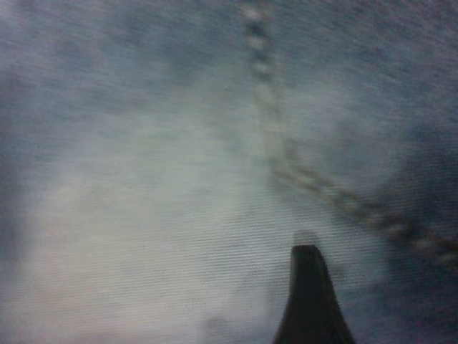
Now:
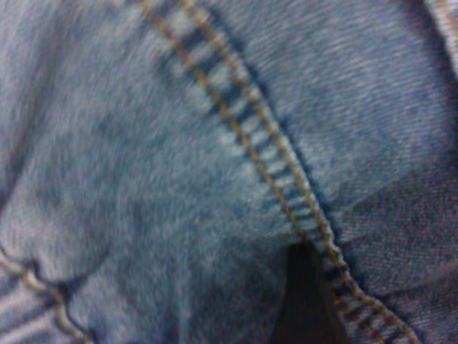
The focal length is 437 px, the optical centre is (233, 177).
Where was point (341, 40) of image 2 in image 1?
out of view
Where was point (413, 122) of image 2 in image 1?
out of view
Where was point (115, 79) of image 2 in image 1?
out of view
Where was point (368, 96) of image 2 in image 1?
out of view
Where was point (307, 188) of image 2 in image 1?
out of view
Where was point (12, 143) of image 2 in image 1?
out of view
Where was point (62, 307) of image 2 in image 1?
out of view
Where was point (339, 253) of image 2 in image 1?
out of view
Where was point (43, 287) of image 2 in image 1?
out of view
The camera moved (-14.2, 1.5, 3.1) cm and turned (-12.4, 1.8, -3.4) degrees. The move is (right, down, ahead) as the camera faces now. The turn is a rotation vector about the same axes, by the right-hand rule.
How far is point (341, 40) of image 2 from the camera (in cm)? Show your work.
In image 1: out of view, so can't triangulate
Depth by eye ≈ 11.2 cm
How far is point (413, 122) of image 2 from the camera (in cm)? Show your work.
In image 1: out of view, so can't triangulate
Depth by eye ≈ 11.5 cm
